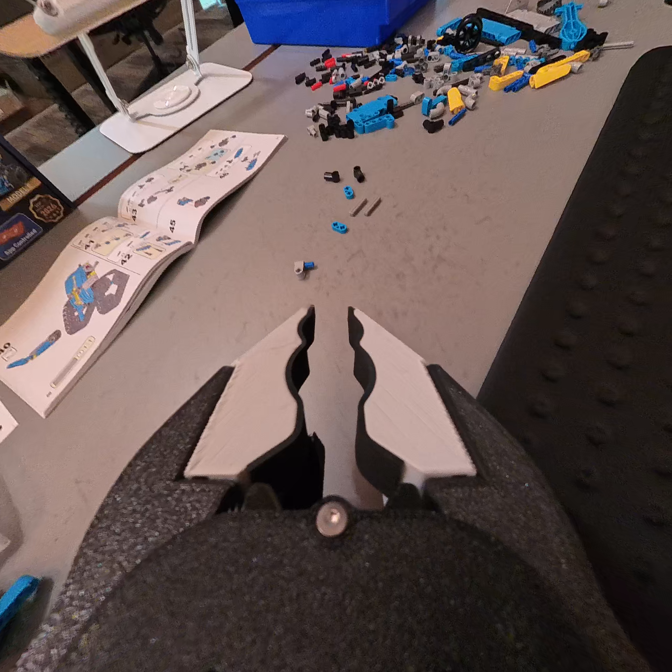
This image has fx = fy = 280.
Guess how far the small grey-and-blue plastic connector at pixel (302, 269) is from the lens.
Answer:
approx. 0.233 m
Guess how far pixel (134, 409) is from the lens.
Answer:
approx. 0.208 m
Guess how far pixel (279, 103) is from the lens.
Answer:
approx. 0.391 m
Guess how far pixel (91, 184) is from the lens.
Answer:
approx. 0.379 m
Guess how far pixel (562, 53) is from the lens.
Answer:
approx. 0.318 m
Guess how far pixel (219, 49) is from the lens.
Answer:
approx. 0.533 m
